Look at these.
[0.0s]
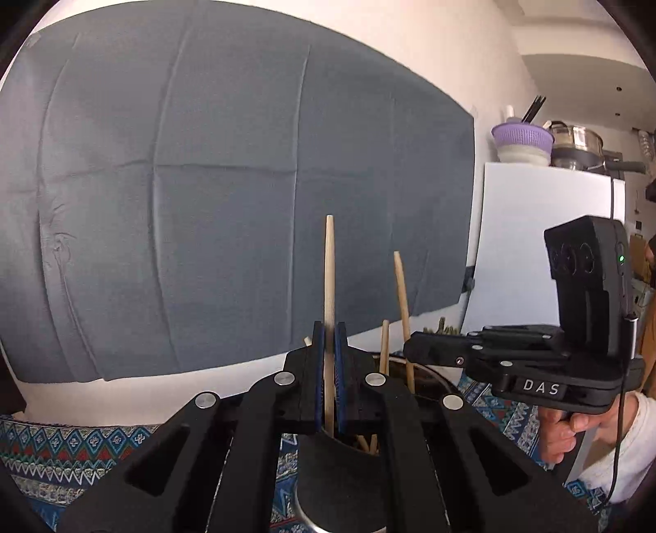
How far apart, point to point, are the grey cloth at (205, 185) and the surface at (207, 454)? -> About 32.0 cm apart.
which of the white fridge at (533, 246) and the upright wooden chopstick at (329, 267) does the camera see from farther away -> I think the white fridge.
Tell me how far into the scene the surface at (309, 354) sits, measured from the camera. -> Roughly 9.5 cm.
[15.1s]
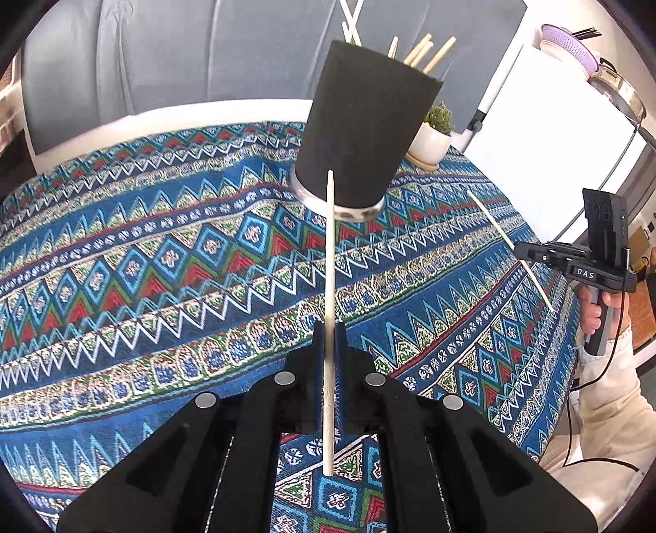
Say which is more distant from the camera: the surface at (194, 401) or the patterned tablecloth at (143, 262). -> The farther one is the patterned tablecloth at (143, 262).
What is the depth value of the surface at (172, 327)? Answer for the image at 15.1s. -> It's roughly 14.9 cm from the lens.
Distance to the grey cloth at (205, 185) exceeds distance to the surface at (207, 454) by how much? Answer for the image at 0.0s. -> Approximately 24.6 cm.
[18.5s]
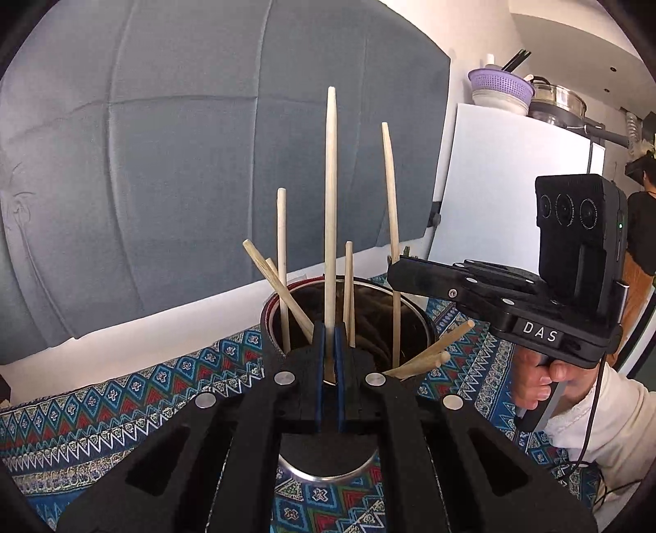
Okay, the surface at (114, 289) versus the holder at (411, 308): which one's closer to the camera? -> The holder at (411, 308) is nearer.
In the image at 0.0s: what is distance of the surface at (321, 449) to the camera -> 10.7 cm.
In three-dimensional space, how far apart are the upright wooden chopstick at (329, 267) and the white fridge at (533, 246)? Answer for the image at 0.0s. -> ~76.1 cm
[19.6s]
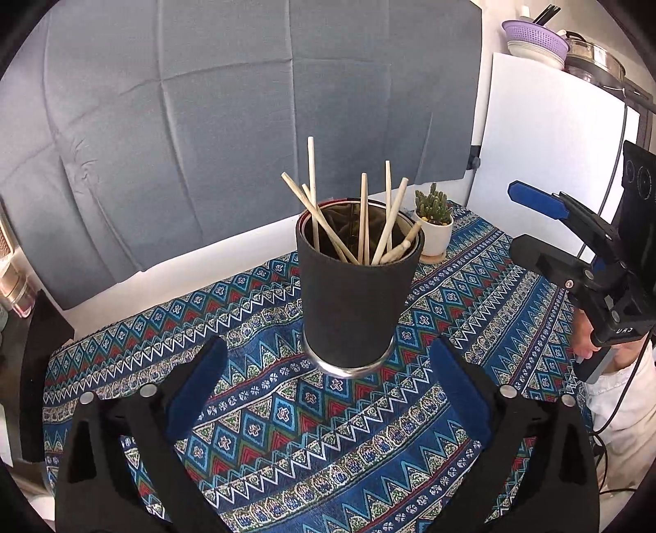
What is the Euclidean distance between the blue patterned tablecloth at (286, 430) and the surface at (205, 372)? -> Around 18.9 cm, point to point.
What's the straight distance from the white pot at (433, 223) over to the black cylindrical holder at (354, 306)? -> Around 27.3 cm, point to point.
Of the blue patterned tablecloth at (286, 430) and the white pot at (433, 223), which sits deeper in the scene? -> I think the white pot.
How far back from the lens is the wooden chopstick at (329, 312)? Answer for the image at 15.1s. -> Its depth is about 13.1 cm.
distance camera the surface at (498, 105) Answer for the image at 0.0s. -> It's about 71.8 cm away.
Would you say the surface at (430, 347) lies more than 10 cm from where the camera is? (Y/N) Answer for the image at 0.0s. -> Y.
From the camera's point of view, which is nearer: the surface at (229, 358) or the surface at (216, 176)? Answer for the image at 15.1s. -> The surface at (229, 358) is the nearer one.
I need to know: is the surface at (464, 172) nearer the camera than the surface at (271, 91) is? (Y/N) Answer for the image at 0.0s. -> N.
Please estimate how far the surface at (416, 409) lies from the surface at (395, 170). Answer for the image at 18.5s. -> Estimated: 58.9 cm.
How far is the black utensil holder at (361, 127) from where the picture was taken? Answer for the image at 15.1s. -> I'd say 18.5 cm.
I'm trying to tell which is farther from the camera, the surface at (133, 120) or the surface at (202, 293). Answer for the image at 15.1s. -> The surface at (133, 120) is farther.
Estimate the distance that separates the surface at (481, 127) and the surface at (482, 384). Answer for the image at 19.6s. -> About 89.7 cm, straight-line.
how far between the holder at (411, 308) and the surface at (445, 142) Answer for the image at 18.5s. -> Close to 73.6 cm.
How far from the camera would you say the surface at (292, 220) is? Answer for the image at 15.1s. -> 23.6 cm or so.
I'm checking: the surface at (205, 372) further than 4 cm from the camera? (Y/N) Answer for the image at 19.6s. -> Y.
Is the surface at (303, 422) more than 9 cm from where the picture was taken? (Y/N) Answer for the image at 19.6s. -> Y.
